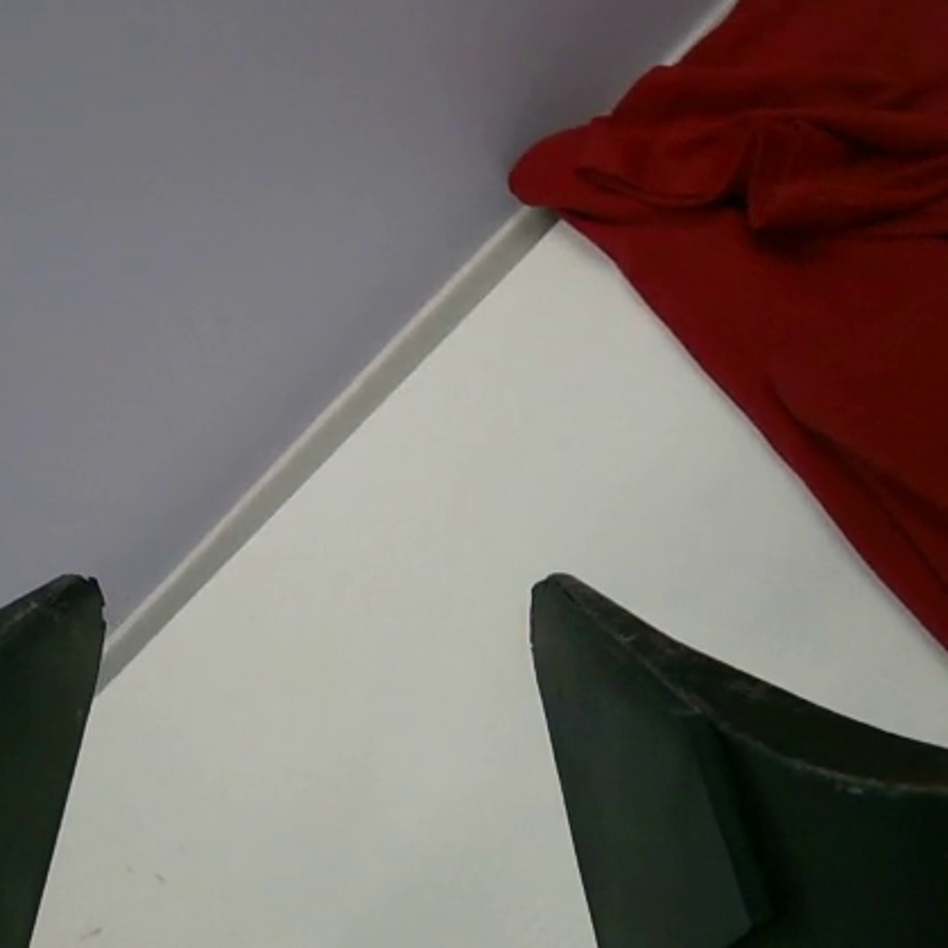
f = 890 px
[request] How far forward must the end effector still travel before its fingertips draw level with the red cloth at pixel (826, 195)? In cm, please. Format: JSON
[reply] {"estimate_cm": 23.7}
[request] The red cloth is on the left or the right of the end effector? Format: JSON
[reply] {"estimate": "right"}
